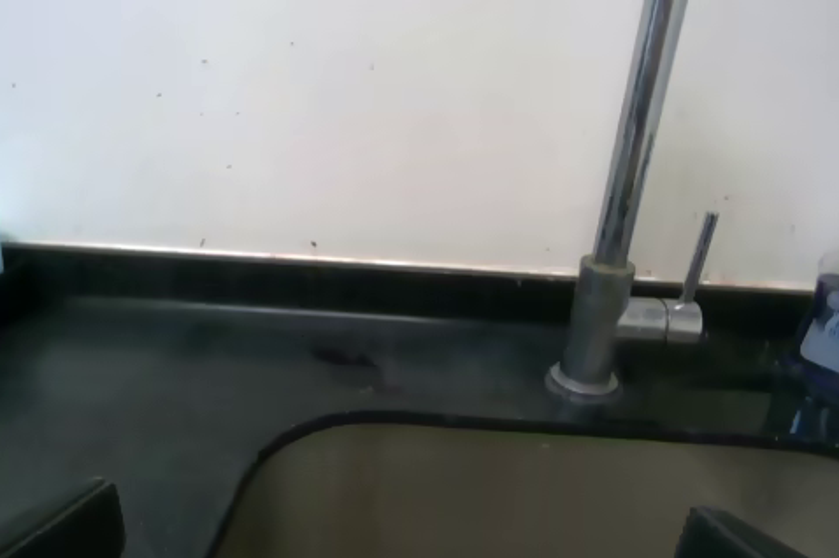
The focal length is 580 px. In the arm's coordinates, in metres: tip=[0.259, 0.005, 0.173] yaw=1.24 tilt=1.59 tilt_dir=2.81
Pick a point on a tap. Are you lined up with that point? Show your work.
Tap: at (623, 209)
Where the gripper would land if lowered straight down: below the image
Gap right in the image ~ 0.139 m
Gap up in the image ~ 0.296 m
Image right, in the arm's axes = (cos(yaw), sin(yaw)) = (cos(1.24), sin(1.24)) = (0.325, 0.946)
Image up, in the arm's axes = (-sin(yaw), cos(yaw)) = (-0.946, 0.325)
Move = gap right * image right + gap up * image up = 0.139 * (0.325, 0.946) + 0.296 * (-0.946, 0.325) = (-0.235, 0.228) m
Goal = tip + move = (0.259, 0.005) + (-0.235, 0.228) = (0.024, 0.233) m
Distance to move = sqrt((-0.235)**2 + 0.228**2) = 0.327 m
Lined up (within 0.02 m)? 0.327 >= 0.02, so no
